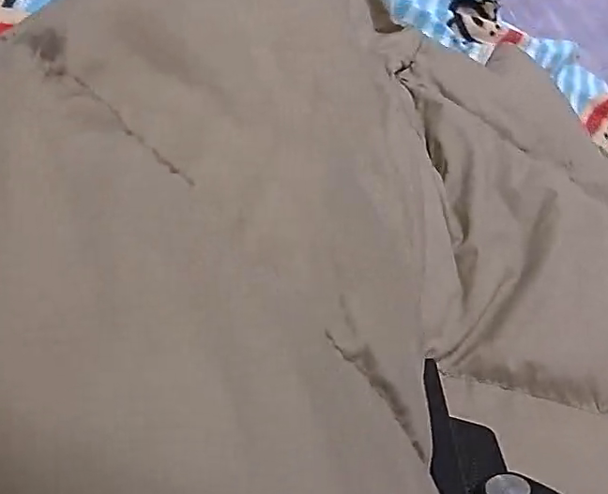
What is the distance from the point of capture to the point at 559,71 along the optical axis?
414mm

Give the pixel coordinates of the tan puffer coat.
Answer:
[97, 339]

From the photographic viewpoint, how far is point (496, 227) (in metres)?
0.172

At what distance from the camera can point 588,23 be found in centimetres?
52.0

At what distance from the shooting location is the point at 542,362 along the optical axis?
0.150m

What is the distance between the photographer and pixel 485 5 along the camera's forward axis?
399 millimetres

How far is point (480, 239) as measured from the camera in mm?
167
